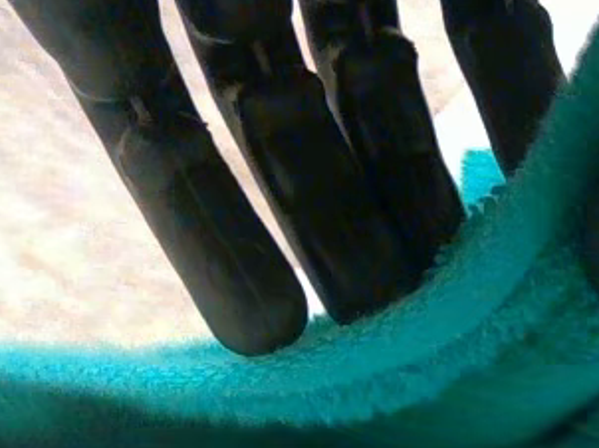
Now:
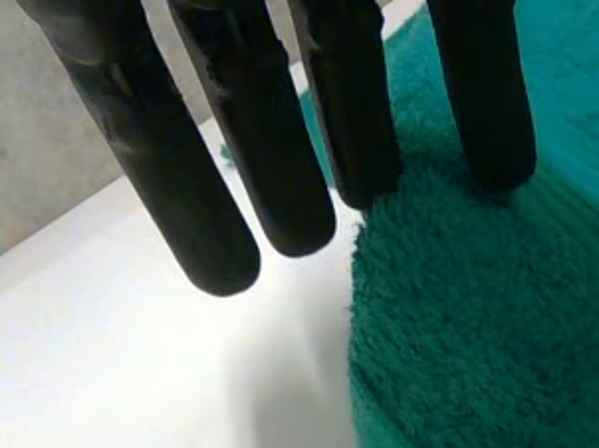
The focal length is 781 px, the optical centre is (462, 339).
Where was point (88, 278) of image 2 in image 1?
out of view
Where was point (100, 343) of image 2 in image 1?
out of view
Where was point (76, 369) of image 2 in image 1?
out of view
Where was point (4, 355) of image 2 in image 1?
out of view
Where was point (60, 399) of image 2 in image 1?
out of view
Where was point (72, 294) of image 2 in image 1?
out of view
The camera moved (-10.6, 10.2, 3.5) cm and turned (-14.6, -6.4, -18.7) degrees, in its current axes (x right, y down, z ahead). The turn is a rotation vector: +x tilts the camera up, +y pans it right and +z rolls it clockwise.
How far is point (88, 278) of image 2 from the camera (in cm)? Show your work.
Match in image 1: out of view, so can't triangulate
Depth ≈ 37.6 cm
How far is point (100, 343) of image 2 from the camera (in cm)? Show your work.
Match in image 1: out of view, so can't triangulate
Depth ≈ 29.7 cm
